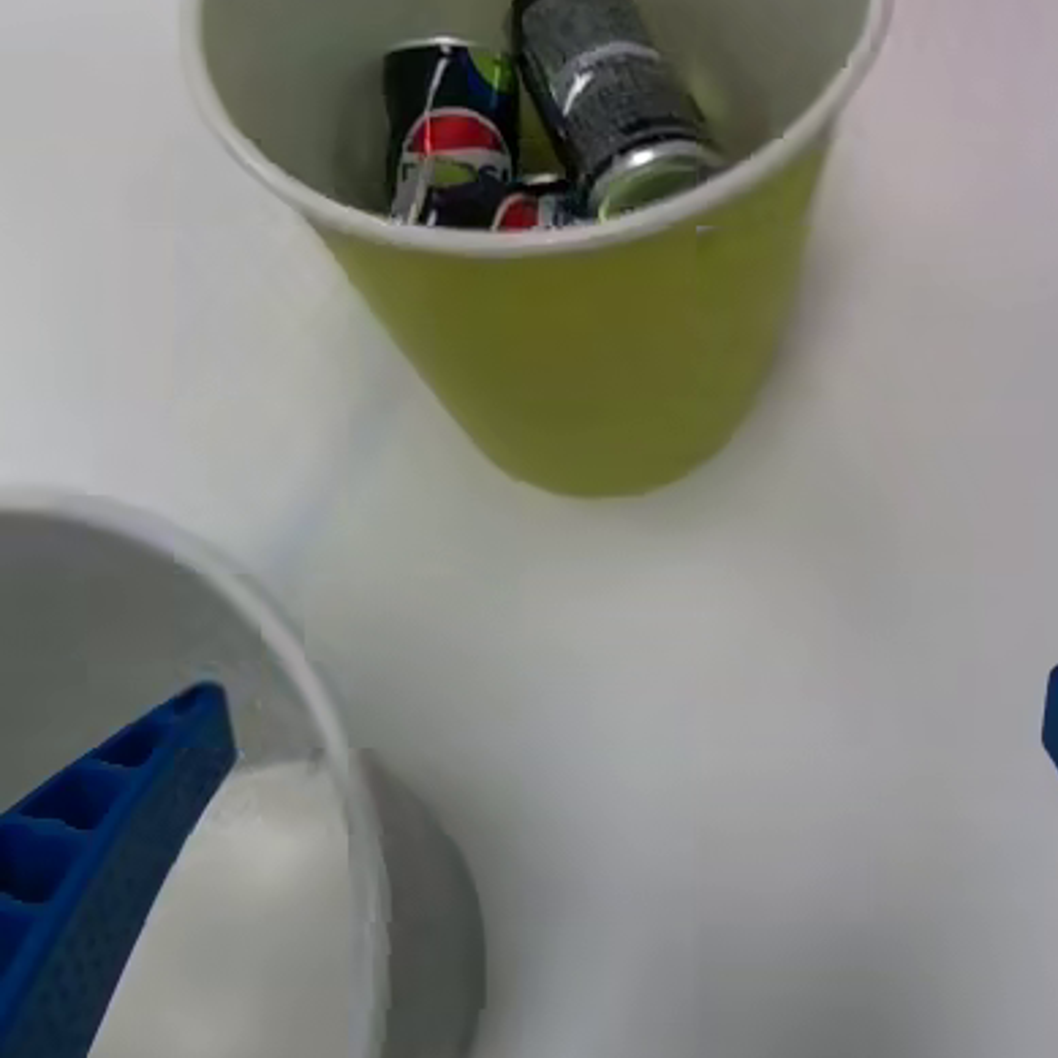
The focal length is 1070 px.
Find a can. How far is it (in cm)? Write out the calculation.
Location: (624, 123)
Edges: (541, 116), (663, 55)
Span in pixels = √((663 − 541)² + (116 − 55)²) = 136 px
Physical span ≈ 4.9 cm
Depth = focal length × physical span ÷ span in pixels = 1070 × 4.9 ÷ 136 = 38.6 cm
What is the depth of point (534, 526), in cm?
47.4
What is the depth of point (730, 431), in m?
0.476
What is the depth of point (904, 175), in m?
0.544
